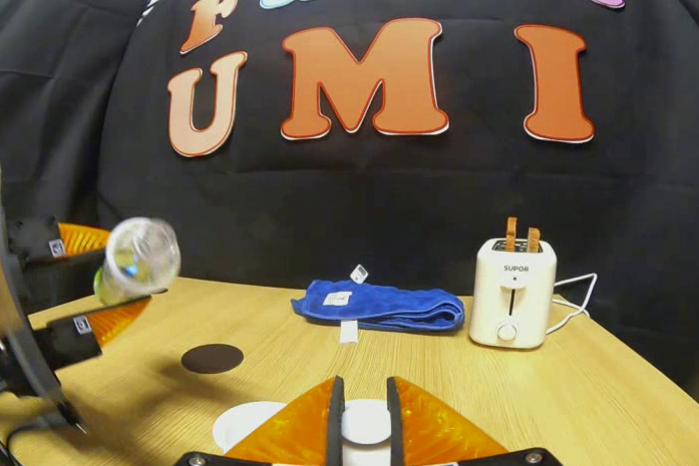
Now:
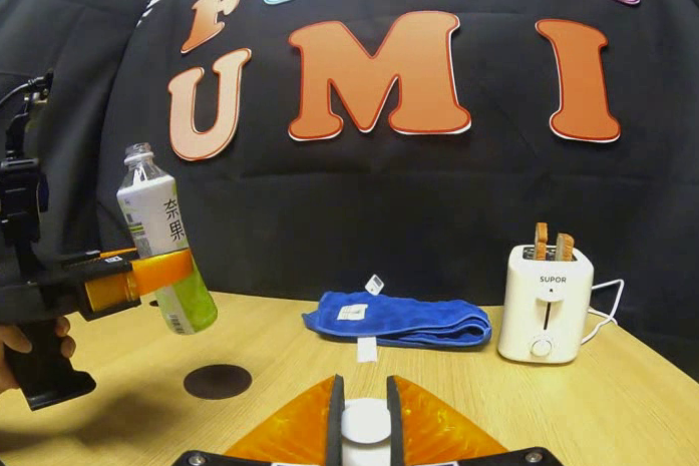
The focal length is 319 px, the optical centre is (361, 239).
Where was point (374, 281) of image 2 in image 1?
[359, 270]
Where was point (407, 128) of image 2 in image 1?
[390, 129]
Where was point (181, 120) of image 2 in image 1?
[179, 119]
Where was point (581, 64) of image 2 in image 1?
[557, 68]
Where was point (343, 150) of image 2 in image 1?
[330, 149]
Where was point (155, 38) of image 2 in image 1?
[155, 38]
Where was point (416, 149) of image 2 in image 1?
[398, 149]
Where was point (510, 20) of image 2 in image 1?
[491, 26]
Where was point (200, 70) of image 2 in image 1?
[198, 71]
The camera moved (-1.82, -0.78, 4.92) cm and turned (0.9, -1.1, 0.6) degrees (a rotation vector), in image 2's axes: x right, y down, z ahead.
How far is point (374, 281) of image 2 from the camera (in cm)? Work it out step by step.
Match in image 1: (359, 270)
Lens distortion: small
With the camera's turn undone = (359, 270) rotated by (-0.9, 1.1, -0.6) degrees = (365, 275)
Disparity in x = 365 − 374 = -9 px, too small to triangulate
Estimated depth ≈ 63.2 cm
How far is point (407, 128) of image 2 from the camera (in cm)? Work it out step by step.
Match in image 1: (390, 129)
Lens distortion: too large to triangulate
Estimated depth ≈ 54.1 cm
